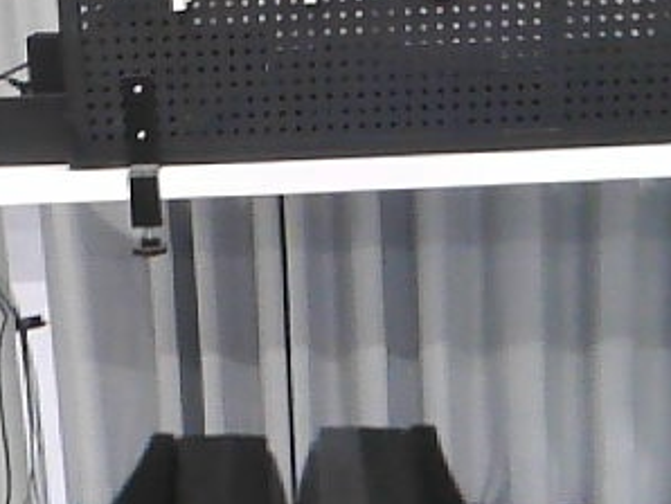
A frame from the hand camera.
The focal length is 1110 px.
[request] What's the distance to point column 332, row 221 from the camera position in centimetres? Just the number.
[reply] 184
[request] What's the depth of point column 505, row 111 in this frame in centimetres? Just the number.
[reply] 111
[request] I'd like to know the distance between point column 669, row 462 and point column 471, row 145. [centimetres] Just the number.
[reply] 112
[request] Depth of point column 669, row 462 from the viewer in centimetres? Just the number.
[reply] 202
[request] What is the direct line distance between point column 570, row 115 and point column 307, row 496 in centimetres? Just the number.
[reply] 105
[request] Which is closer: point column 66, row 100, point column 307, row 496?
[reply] point column 307, row 496
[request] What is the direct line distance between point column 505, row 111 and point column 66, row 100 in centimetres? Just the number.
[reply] 44
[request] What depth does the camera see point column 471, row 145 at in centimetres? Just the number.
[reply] 112
